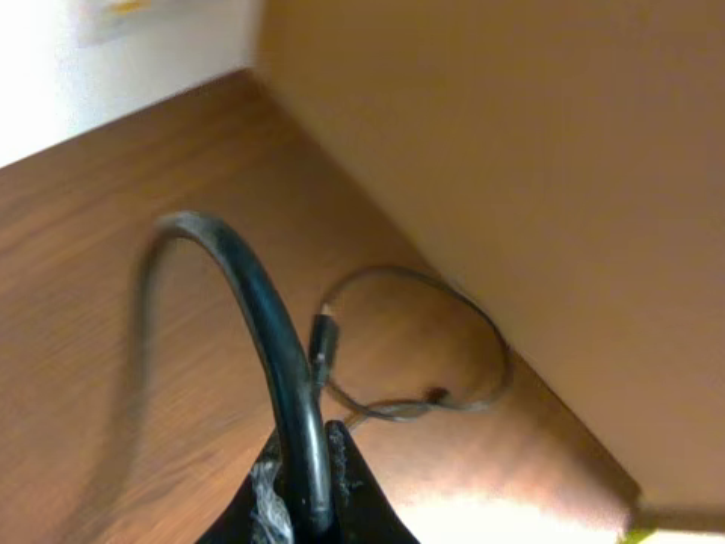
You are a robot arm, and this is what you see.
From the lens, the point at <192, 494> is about 0.472 meters away.
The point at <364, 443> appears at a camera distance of 0.552 meters.
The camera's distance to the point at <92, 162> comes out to 0.594 meters.
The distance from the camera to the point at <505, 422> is 0.624 meters.
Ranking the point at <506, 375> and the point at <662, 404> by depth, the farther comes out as the point at <506, 375>.
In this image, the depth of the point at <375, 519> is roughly 0.061 meters.
